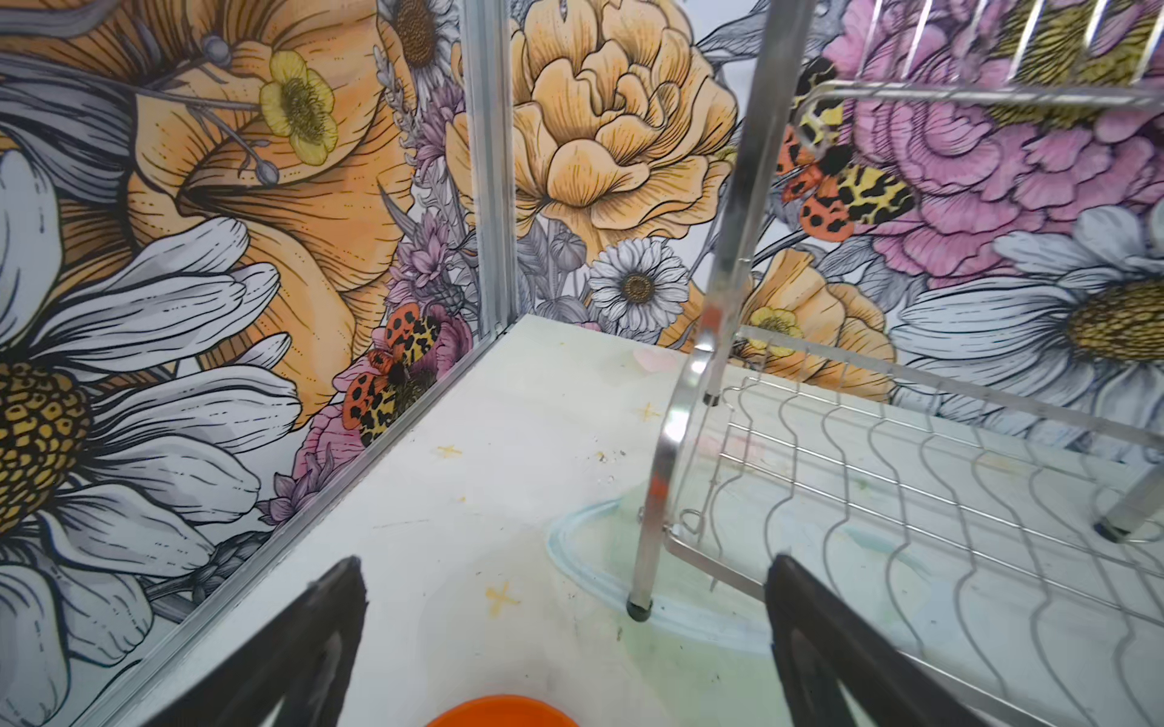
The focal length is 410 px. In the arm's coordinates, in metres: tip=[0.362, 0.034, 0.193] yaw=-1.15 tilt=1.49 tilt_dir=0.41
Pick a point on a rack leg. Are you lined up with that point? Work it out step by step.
Rack leg: pixel (667, 453)
Going straight down, the gripper lands: below the image
Error right in the image ≈ 0.058 m
Error up in the image ≈ 0.099 m
Image right, in the arm's axes = (cos(yaw), sin(yaw)) = (cos(-1.15), sin(-1.15)) = (0.408, -0.913)
Image up, in the arm's axes = (-sin(yaw), cos(yaw)) = (0.913, 0.408)
Move = error right × image right + error up × image up = 0.058 × (0.408, -0.913) + 0.099 × (0.913, 0.408) = (0.114, -0.013) m
Goal = tip + move = (0.362, 0.034) + (0.114, -0.013) = (0.476, 0.021) m
Distance to move = √(0.114² + (-0.013)²) = 0.115 m
Lined up (within 0.02 m)? 0.115 ≥ 0.02, so no
